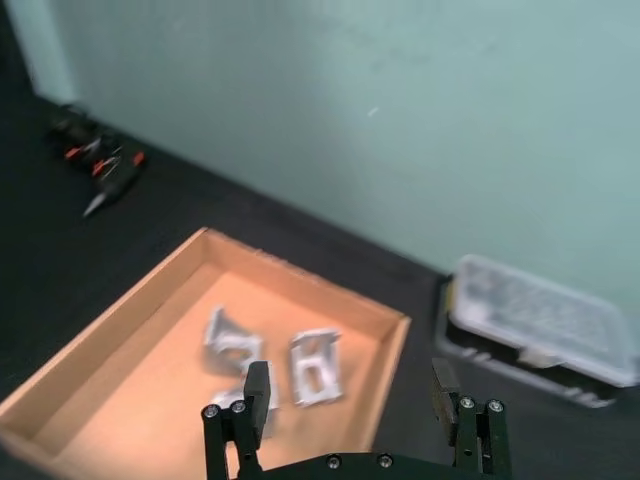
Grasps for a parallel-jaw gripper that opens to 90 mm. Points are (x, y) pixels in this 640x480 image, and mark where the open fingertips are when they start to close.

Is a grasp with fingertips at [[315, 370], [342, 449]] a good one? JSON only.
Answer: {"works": false, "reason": "finger_hits_object"}

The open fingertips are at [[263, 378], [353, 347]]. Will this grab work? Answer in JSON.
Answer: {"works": true}

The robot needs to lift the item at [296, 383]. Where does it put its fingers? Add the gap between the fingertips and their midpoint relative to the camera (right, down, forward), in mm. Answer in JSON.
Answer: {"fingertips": [[276, 374], [346, 361]], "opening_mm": 57, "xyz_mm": [-5, 98, 305]}

